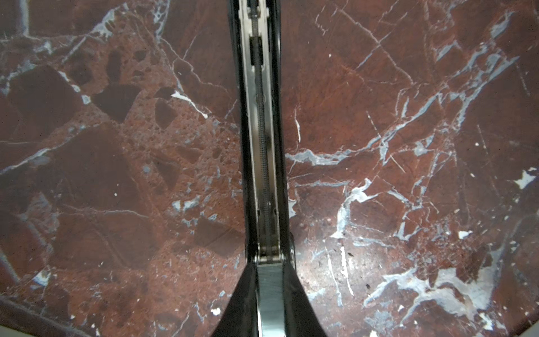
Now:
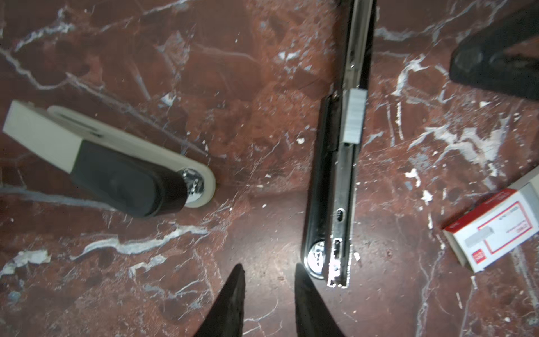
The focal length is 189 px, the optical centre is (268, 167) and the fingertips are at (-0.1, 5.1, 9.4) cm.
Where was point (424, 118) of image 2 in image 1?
[380, 264]
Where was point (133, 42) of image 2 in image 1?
out of view
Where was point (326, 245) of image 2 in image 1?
out of view
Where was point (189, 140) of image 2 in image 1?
[75, 326]
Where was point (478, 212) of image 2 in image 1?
out of view
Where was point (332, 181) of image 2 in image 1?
out of view
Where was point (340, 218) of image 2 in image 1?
out of view
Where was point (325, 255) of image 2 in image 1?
out of view
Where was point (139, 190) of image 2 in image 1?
out of view
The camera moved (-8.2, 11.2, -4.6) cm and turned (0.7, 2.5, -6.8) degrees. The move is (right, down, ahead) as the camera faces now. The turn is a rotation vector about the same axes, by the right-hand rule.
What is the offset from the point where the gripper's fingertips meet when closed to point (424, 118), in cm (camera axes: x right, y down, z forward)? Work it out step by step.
Match in image 1: (380, 264)
Lens distortion: small
Corrected for the turn = (380, 264) rotated by (-0.7, -2.5, 6.8) degrees = (358, 277)
Shift in y = 277 - 118 = 159 px
Pixels from centre = 277 - 167 = 110 px
Depth = (focal length × move down - pixels from centre × move ahead) / shift = (189 × 11.2 - 110 × (-4.6)) / 159 = (2116.8 - (-506)) / 159 = 2622.8 / 159 = 16.5 cm
Right of the camera ≈ 13.6 cm
Down from the camera ≈ -4.0 cm
Offset = (right, down, depth) - fingertips = (13.6, -4.0, 16.5) - (-0.1, 5.1, 9.4) = (13.7, -9.1, 7.1) cm
Between the fingers? no
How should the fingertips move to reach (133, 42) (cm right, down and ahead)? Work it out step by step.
Match in image 1: out of view, so can't triangulate
Estimated depth ≈ 16.8 cm
Right of the camera ≈ -12.0 cm
Down from the camera ≈ -10.4 cm
Offset = (right, down, depth) - fingertips = (-12.0, -10.4, 16.8) - (-0.1, 5.1, 9.4) = (-11.9, -15.5, 7.4) cm
Between the fingers? no
